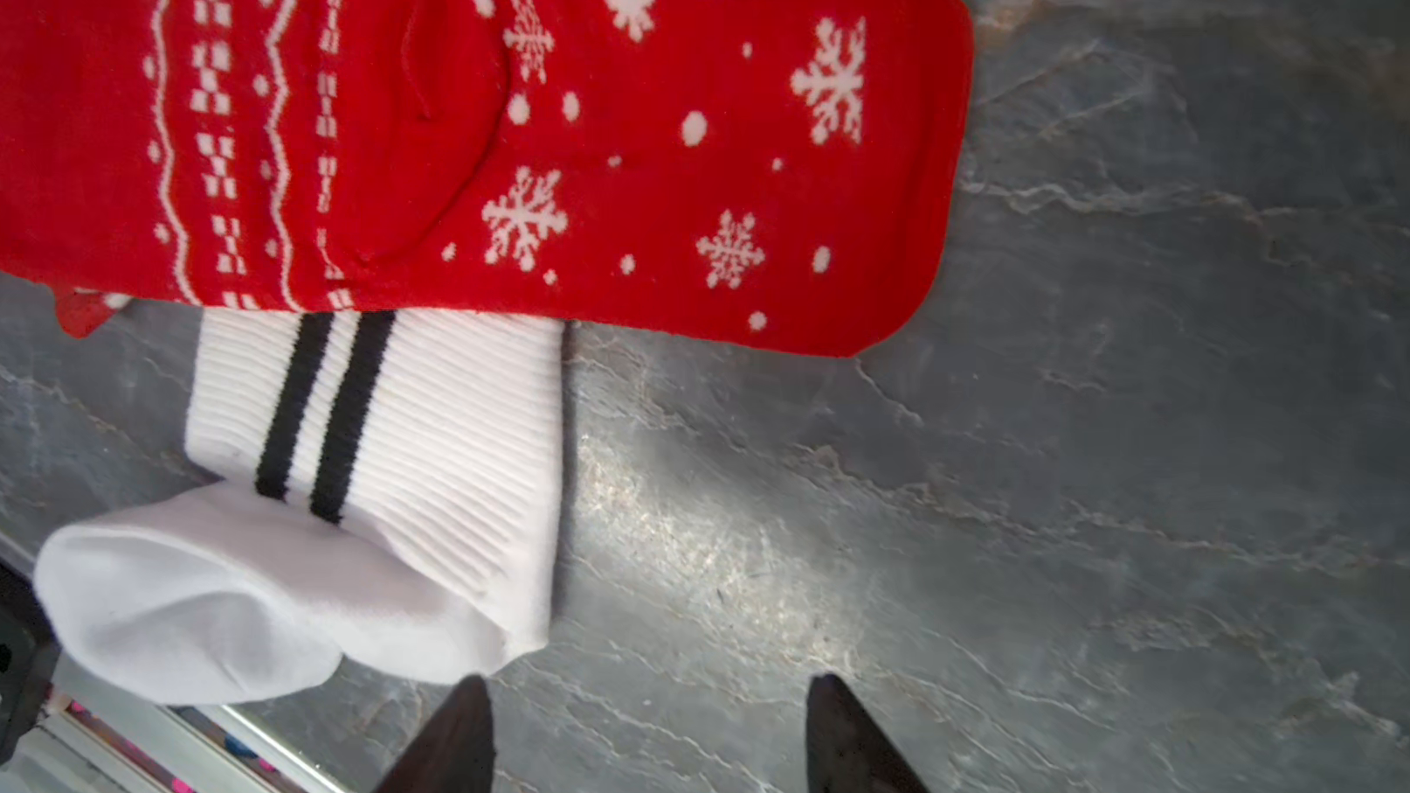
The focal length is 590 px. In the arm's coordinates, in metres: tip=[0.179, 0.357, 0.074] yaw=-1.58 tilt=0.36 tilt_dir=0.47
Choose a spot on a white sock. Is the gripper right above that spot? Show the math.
White sock: at (212, 595)
Where the gripper would land: (687, 549)
Error right in the image ~ -0.130 m
Error up in the image ~ -0.015 m
Image right, in the arm's axes = (cos(yaw), sin(yaw)) = (cos(-1.58), sin(-1.58)) = (-0.009, -1.000)
Image up, in the arm's axes = (-sin(yaw), cos(yaw)) = (1.000, -0.009)
Move = error right * image right + error up * image up = -0.130 * (-0.009, -1.000) + (-0.015) * (1.000, -0.009) = (-0.014, 0.130) m
New position = tip + move = (0.179, 0.357) + (-0.014, 0.130) = (0.165, 0.487) m
Distance to move = sqrt((-0.014)**2 + 0.130**2) = 0.131 m
Lined up (within 0.02 m)? 0.131 >= 0.02, so no
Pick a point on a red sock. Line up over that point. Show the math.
Red sock: at (643, 133)
Where the gripper would land: (687, 549)
Error right in the image ~ -0.010 m
Error up in the image ~ 0.096 m
Image right, in the arm's axes = (cos(yaw), sin(yaw)) = (cos(-1.58), sin(-1.58)) = (-0.009, -1.000)
Image up, in the arm's axes = (-sin(yaw), cos(yaw)) = (1.000, -0.009)
Move = error right * image right + error up * image up = -0.010 * (-0.009, -1.000) + 0.096 * (1.000, -0.009) = (0.096, 0.009) m
New position = tip + move = (0.179, 0.357) + (0.096, 0.009) = (0.275, 0.366) m
Distance to move = sqrt(0.096**2 + 0.009**2) = 0.096 m
Lined up to begin with (within 0.02 m)? 0.096 >= 0.02, so no
